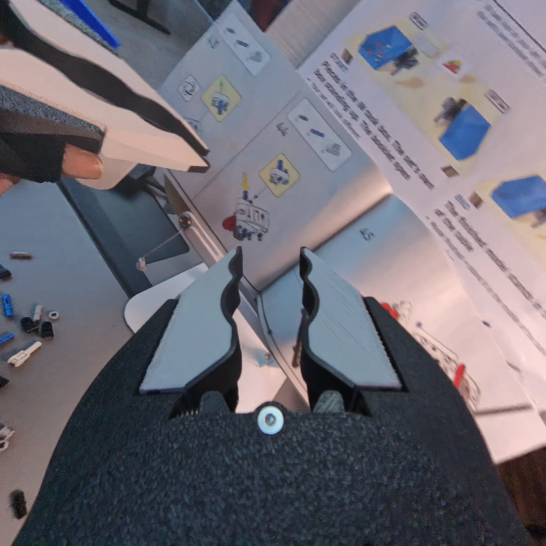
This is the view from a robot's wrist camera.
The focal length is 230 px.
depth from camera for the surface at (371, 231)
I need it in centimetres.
15.6 centimetres
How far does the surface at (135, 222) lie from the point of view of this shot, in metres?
0.349 metres
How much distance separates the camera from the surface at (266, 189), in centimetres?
16.9 centimetres
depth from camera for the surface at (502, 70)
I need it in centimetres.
13.8 centimetres
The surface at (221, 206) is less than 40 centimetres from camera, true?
Yes
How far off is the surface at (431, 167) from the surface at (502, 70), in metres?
0.064 metres
